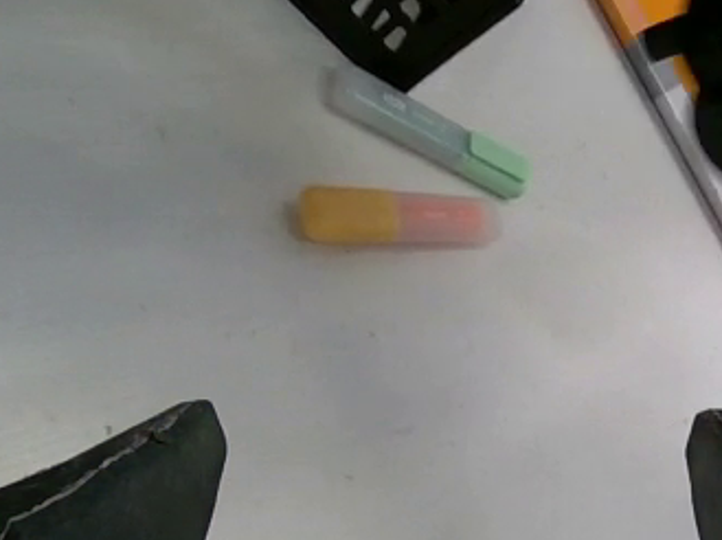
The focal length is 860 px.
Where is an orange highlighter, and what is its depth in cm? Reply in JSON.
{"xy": [393, 216], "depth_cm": 37.7}
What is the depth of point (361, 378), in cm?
35.9
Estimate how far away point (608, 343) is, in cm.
48.6
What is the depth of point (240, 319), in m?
0.328
